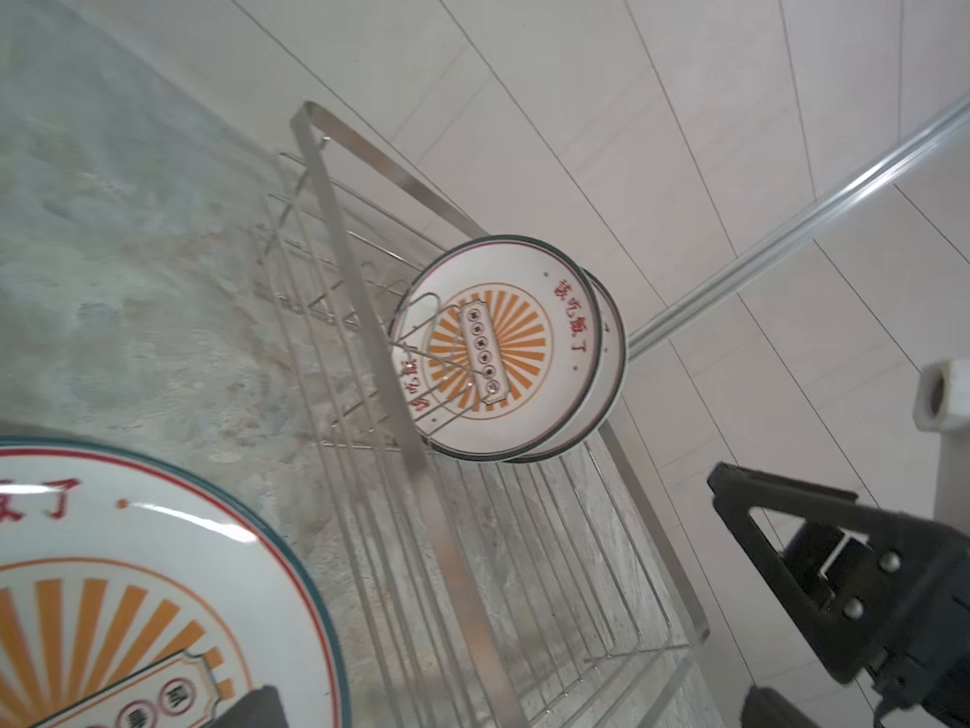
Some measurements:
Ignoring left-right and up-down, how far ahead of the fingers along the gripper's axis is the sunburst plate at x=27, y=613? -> 6.2 cm.
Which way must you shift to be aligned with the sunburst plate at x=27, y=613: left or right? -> Left.
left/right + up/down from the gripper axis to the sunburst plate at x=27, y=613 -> Left: 16.2 cm, down: 3.5 cm.
